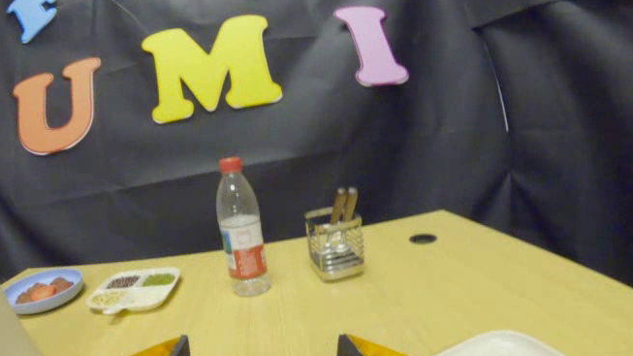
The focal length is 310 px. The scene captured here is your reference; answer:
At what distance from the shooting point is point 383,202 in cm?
86.7

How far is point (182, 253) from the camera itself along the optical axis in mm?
744

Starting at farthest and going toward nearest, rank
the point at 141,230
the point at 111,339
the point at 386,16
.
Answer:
the point at 386,16 > the point at 141,230 > the point at 111,339

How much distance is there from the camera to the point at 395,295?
0.383 metres

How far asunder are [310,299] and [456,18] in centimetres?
103.5

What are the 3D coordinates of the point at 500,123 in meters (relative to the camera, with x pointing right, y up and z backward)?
(0.602, 0.210, -0.867)

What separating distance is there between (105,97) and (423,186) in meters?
0.941

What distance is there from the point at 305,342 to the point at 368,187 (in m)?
0.602

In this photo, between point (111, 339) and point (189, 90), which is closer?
point (111, 339)

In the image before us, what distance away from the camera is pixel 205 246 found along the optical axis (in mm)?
760

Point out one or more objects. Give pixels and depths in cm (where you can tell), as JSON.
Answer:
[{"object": "light wooden table", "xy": [418, 293], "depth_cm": 37.7}, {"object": "wire utensil holder", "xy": [334, 243]}, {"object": "clear plastic bottle", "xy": [240, 231]}, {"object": "small blue dish", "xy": [43, 291], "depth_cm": 39.2}, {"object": "white divided dish", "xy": [133, 288], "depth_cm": 44.6}]

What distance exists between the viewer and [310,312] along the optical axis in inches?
14.46

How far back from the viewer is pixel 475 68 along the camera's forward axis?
848mm

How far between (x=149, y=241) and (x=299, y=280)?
47.9 centimetres

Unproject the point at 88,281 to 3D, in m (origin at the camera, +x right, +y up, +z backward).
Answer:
(-0.483, -0.250, -0.501)

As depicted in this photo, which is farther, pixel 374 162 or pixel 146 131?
pixel 374 162

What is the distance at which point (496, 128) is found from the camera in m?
0.868

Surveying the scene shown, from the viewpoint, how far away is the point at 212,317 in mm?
370
